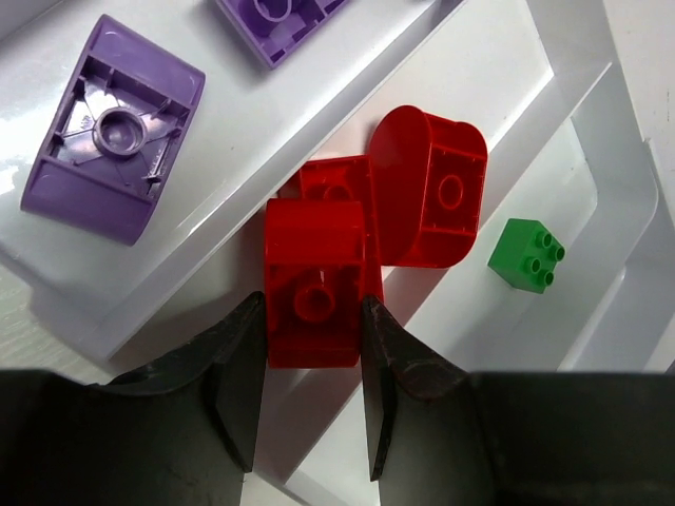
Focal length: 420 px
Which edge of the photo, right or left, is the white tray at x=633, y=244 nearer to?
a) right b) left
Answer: a)
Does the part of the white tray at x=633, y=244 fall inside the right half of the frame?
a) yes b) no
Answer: a)
